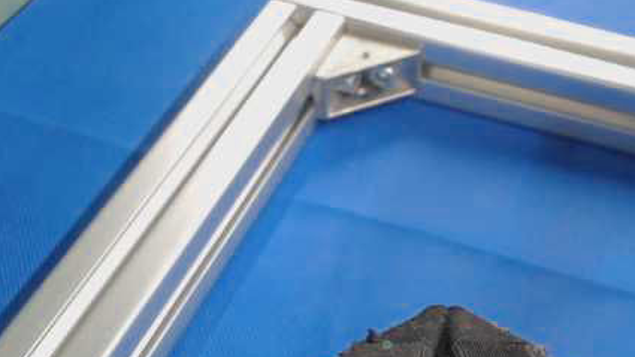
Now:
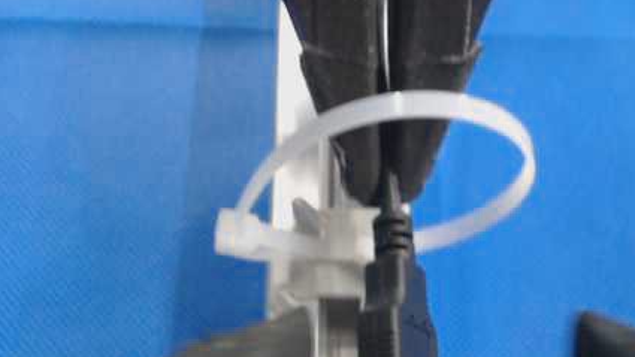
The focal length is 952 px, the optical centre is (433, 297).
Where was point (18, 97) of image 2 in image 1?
out of view
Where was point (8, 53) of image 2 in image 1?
out of view
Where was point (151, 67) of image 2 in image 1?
out of view
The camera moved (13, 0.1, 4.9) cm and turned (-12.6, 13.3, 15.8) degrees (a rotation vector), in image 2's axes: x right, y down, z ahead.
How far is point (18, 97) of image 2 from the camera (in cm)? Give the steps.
In image 1: out of view, so can't triangulate
Depth by eye ≈ 23.9 cm
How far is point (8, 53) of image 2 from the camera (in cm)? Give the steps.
In image 1: out of view, so can't triangulate
Depth by eye ≈ 24.6 cm
